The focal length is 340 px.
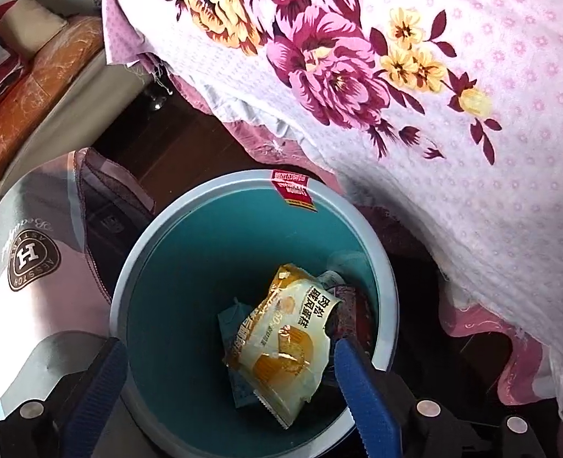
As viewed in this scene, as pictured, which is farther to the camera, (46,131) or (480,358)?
(46,131)

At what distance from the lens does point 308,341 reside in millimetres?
275

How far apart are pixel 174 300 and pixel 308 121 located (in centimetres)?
22.6

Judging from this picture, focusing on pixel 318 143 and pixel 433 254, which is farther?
pixel 318 143

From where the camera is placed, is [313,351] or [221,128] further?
[221,128]

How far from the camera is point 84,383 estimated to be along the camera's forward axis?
2.85 inches

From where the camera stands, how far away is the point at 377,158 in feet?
0.908

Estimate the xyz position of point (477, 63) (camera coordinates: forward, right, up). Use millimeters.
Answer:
(136, 103, 85)

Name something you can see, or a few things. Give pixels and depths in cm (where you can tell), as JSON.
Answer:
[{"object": "wrapper", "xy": [280, 345], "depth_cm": 28.1}, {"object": "bin", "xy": [149, 319], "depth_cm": 29.4}, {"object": "table", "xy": [17, 307], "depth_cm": 24.7}, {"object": "bed", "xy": [513, 119]}]

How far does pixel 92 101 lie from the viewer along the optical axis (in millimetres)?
883

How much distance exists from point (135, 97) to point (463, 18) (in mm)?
1108

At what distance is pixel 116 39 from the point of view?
42.4 centimetres

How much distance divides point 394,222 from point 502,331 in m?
0.229

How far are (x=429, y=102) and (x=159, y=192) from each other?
2.997ft

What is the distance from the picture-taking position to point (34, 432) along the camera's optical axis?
4.9 centimetres

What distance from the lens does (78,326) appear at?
0.246 metres

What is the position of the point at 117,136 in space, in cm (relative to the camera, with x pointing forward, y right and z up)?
(113.4, -60.3, 36.1)

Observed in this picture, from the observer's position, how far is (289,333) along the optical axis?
282 mm
